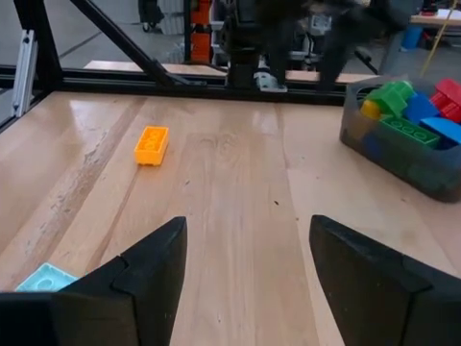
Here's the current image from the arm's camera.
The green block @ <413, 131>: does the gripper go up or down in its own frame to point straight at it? To aim directly at the green block @ <413, 131>, the end effector must shift, in its own frame, down.
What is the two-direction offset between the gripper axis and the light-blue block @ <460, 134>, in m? Move 0.271 m to the right and 0.025 m down.
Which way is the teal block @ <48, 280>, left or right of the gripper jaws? I'd say left.
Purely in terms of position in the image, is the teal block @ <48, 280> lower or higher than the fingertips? The teal block @ <48, 280> is lower in the image.
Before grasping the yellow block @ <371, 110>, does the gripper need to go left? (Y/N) N.
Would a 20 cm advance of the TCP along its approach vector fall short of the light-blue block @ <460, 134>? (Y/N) Y.
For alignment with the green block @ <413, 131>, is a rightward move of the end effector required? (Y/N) Y.
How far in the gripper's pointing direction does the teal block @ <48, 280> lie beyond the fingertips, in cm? The teal block @ <48, 280>: 11.0 cm.
